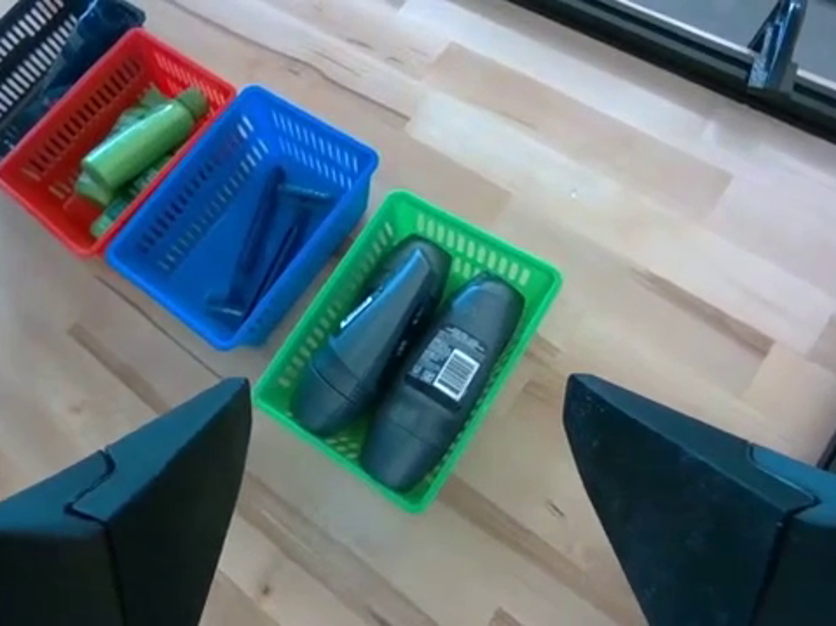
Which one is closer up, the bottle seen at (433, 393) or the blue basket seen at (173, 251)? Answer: The bottle.
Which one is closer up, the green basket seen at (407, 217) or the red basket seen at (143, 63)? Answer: The green basket.
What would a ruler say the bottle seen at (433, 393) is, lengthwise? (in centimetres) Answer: Best guess, 12.4 cm.
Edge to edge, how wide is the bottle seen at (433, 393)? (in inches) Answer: That'd be about 1.6 in.
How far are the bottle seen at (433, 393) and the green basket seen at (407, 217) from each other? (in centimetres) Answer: Around 11.7 cm.
